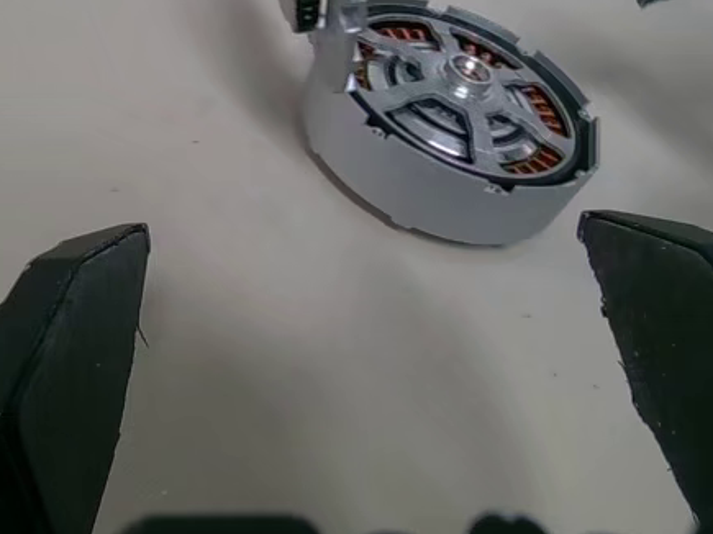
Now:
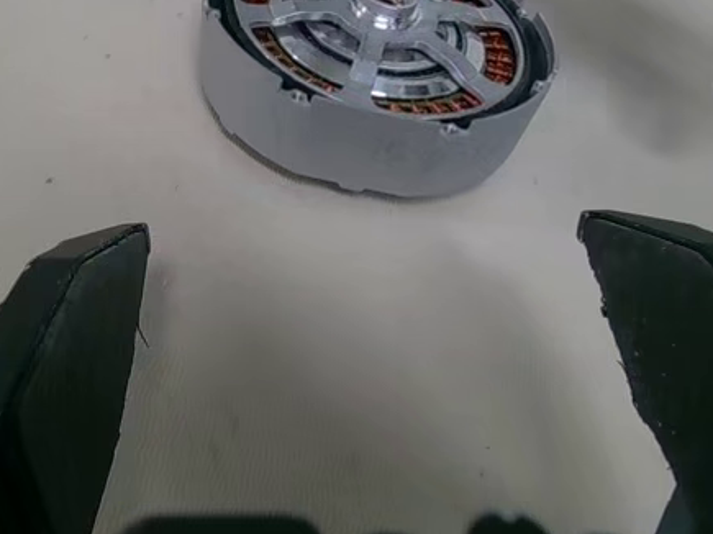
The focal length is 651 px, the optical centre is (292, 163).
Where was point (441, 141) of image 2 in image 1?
moved
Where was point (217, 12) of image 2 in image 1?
moved
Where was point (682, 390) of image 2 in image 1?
on the gripper
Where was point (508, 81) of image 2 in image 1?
moved
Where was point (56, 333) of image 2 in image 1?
on the gripper
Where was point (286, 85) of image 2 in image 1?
moved
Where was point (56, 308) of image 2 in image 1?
on the gripper
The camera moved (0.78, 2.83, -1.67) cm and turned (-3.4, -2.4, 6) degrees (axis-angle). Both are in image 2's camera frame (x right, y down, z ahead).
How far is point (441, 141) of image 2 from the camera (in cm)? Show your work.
Match in image 1: it moved, so can't triangulate
Depth by eye ≈ 13.0 cm
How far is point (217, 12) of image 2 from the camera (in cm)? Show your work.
Match in image 1: it moved, so can't triangulate
Depth by eye ≈ 13.9 cm
